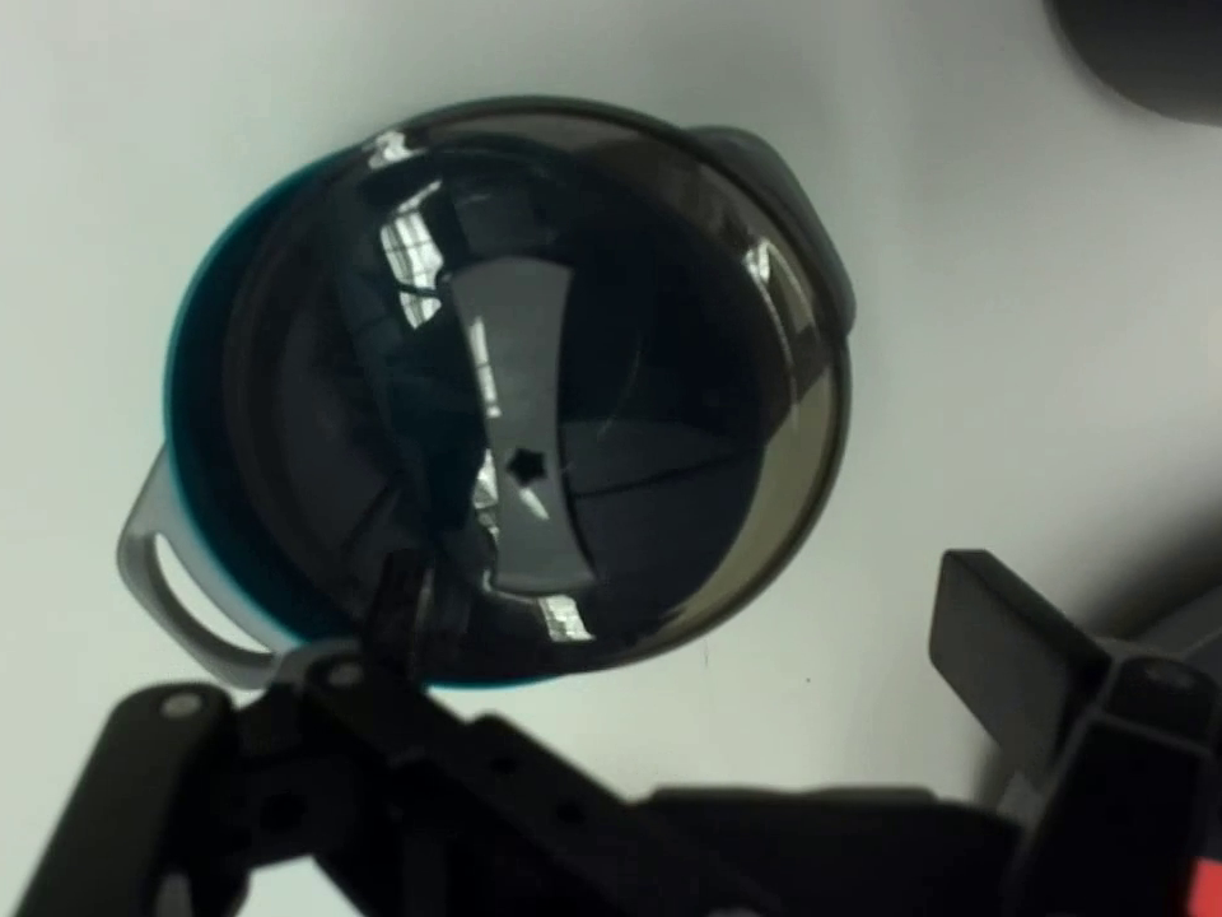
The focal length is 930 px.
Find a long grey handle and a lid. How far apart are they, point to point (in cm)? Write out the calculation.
Long grey handle: pixel (243, 666), depth ≈ 19.7 cm
Lid: pixel (531, 358), depth ≈ 15.3 cm
Difference across the image ≈ 8.4 cm
Depth difference = 19.7 - 15.3 = 4.4 cm
Total distance = √(difference across the image² + depth difference²) = √(8.4² + 4.4²) = 9.5 cm
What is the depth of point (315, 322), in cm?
16.3
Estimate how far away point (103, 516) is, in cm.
27.4
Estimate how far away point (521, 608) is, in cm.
18.1
